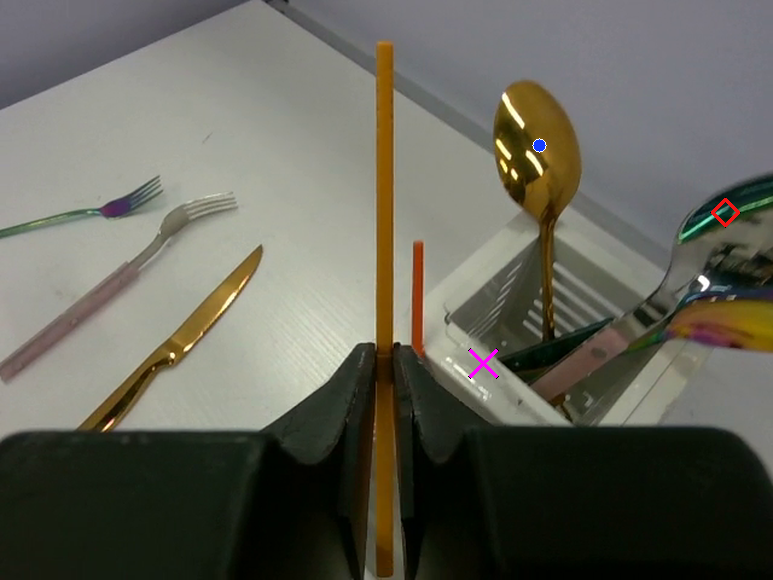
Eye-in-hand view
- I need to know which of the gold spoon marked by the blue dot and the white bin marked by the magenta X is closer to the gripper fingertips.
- the white bin
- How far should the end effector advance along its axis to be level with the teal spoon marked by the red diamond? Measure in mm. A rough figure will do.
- 37 millimeters
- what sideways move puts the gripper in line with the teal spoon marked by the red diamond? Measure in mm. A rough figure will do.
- right 111 millimeters
